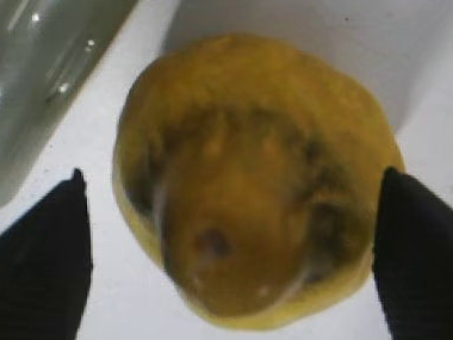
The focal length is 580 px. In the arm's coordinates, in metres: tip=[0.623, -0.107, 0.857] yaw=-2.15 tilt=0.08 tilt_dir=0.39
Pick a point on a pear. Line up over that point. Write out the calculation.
Pear: at (254, 179)
Going straight down, the gripper lands at: (233, 207)
Offset right in the image ≈ 0.004 m
Offset up in the image ≈ 0.011 m
Image right, in the arm's axes = (cos(yaw), sin(yaw)) = (cos(-2.15), sin(-2.15)) = (-0.547, -0.837)
Image up, in the arm's axes = (-sin(yaw), cos(yaw)) = (0.837, -0.547)
Move = offset right × image right + offset up × image up = 0.004 × (-0.547, -0.837) + 0.011 × (0.837, -0.547) = (0.007, -0.009) m
New position = tip + move = (0.623, -0.107) + (0.007, -0.009) = (0.630, -0.116) m
Distance to move = √(0.007² + (-0.009)²) = 0.011 m
Lined up before moving (within 0.02 m)? 0.011 < 0.02, so yes
